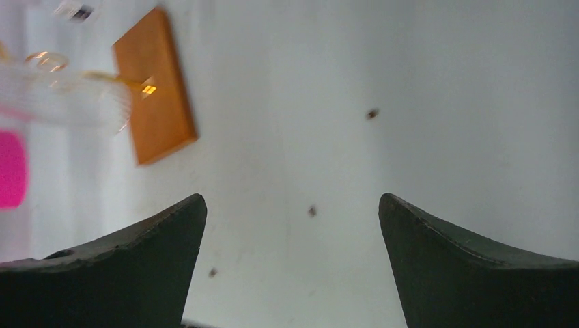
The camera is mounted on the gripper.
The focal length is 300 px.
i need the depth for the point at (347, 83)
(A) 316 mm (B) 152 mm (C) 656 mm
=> A
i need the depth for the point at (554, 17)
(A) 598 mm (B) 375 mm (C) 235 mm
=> C
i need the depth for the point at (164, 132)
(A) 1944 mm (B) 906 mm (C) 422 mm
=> C
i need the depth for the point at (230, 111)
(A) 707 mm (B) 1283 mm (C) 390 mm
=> C
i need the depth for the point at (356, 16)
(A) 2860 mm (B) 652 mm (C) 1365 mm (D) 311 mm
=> D
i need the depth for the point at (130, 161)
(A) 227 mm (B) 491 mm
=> B
